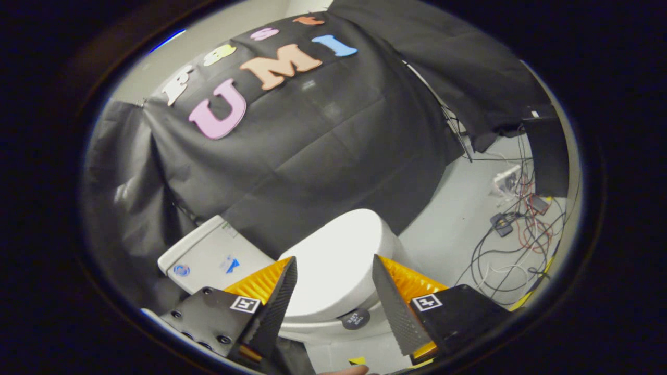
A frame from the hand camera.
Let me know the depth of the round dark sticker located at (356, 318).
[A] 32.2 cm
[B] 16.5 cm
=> [B]
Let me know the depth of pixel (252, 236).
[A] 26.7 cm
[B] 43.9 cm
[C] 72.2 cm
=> [C]
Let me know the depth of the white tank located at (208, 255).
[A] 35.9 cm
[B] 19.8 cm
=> [A]
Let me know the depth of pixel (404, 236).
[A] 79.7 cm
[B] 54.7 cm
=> [A]
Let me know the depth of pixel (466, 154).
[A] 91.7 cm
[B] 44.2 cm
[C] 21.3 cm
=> [A]
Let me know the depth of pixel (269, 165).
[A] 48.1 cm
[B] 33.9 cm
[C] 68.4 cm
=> [C]
